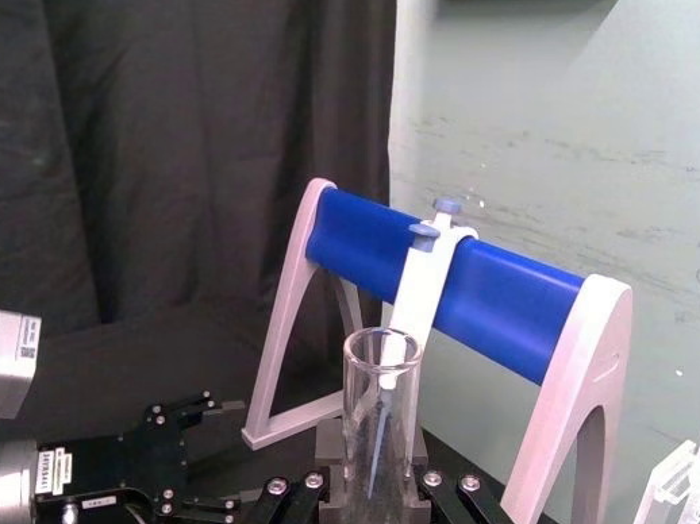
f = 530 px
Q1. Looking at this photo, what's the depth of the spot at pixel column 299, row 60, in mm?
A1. ~783 millimeters

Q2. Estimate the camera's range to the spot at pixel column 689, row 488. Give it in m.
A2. ~0.285 meters

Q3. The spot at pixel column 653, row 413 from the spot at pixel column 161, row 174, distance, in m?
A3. ~0.749 meters

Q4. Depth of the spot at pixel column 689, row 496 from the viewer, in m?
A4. ~0.285 meters

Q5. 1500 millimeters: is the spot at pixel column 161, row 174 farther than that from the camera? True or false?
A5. false

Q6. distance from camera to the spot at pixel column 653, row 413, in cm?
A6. ~72.5 centimeters

